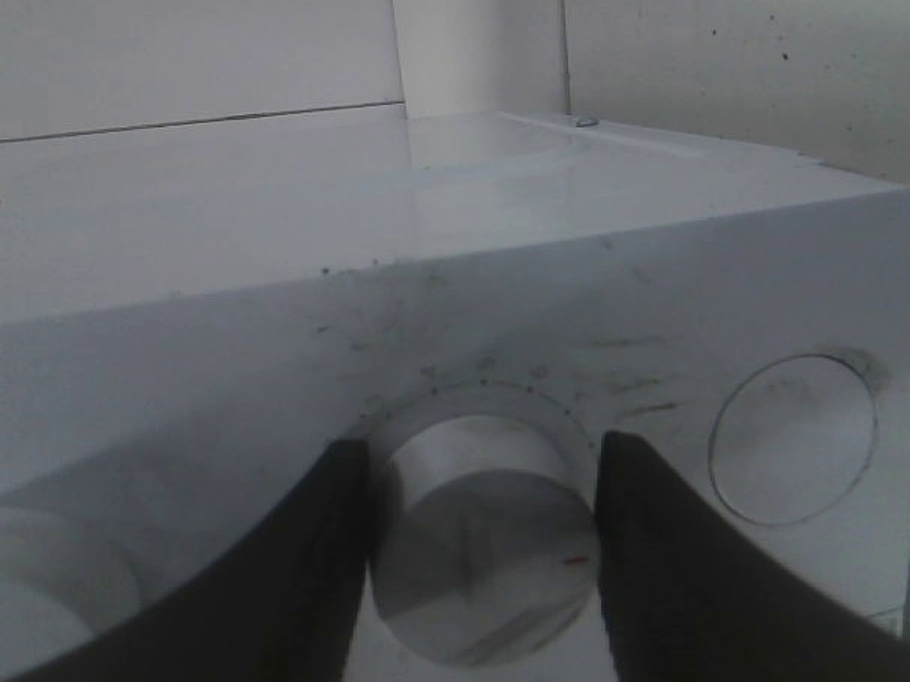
Q: A box must be placed so both the round white knob and the flat round button at (795,439) are to its right in the image. Which one should it sit just beside, the flat round button at (795,439) or the round white knob?
A: the round white knob
Q: In image coordinates where y increases downward, which object has the bigger y value: the flat round button at (795,439) or the round white knob?
A: the round white knob
Q: From the camera's view, can you rule out the round white knob being to the right of the flat round button at (795,439)?
A: yes
